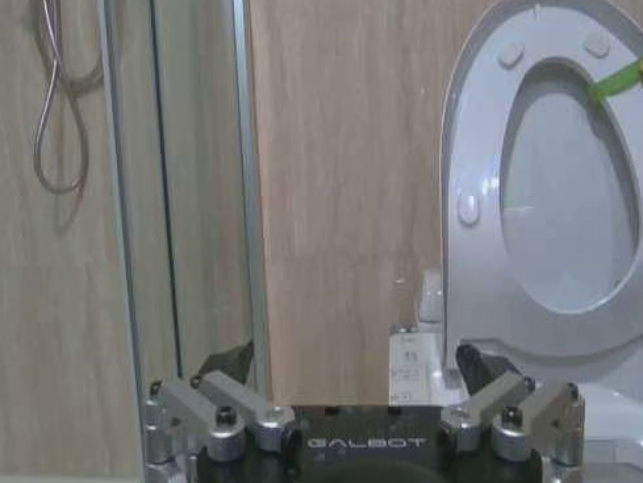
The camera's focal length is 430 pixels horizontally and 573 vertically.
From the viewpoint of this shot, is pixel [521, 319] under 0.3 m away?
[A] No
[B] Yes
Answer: A
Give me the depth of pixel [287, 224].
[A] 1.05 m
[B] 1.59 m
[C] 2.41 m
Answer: A
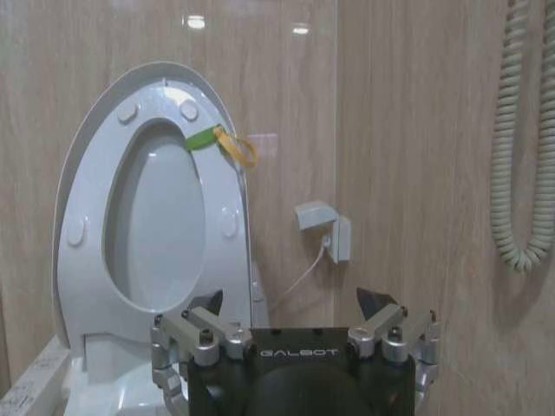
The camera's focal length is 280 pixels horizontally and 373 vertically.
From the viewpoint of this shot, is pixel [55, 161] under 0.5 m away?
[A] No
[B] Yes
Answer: A
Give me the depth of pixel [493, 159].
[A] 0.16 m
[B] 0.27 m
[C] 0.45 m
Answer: B
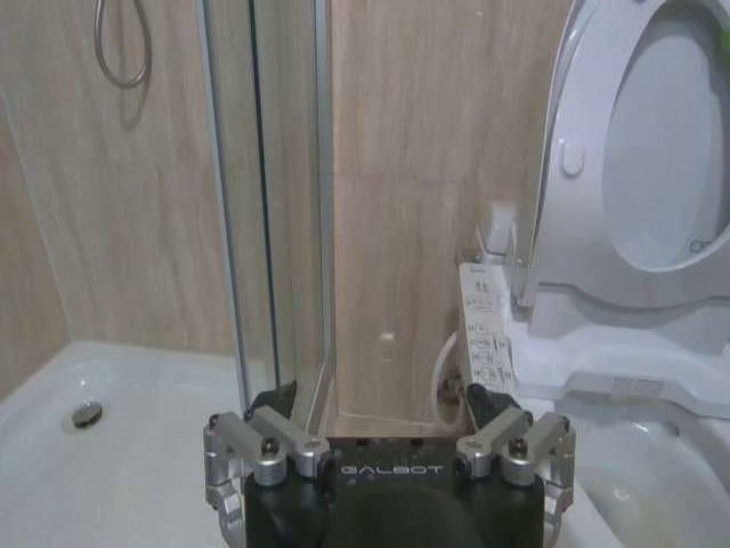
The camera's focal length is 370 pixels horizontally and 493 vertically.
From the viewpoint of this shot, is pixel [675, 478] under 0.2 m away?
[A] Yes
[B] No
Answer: B
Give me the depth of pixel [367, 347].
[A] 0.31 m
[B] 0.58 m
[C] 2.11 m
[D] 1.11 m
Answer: D
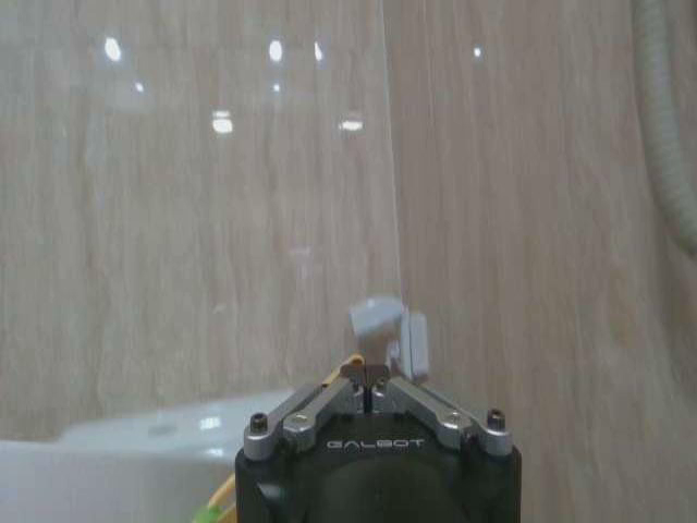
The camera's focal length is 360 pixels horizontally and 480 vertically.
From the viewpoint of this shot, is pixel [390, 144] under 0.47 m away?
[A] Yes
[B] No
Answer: B
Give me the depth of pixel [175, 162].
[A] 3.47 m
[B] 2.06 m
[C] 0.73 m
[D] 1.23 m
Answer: C
